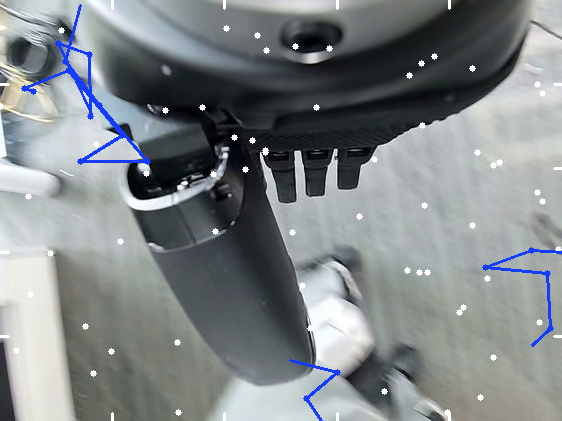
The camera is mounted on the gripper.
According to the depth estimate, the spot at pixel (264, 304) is 76 millimetres from the camera.
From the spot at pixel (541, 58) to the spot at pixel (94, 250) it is 1152 millimetres.
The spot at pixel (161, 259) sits 66 millimetres from the camera.
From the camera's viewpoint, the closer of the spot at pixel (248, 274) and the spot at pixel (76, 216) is the spot at pixel (248, 274).
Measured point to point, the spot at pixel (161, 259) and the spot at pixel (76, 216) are 843 millimetres apart.
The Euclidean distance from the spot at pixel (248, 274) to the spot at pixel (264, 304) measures 12 millimetres.
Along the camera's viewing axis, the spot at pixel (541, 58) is 558 millimetres out.
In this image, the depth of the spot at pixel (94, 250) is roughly 711 millimetres.
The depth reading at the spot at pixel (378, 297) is 583 millimetres.
